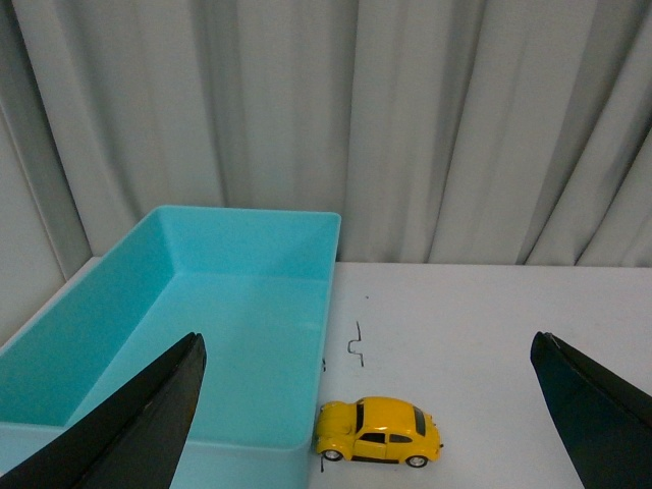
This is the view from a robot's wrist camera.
Distance from the claw tips to the beetle toy at <378, 433> is estimated at 25.3 centimetres.
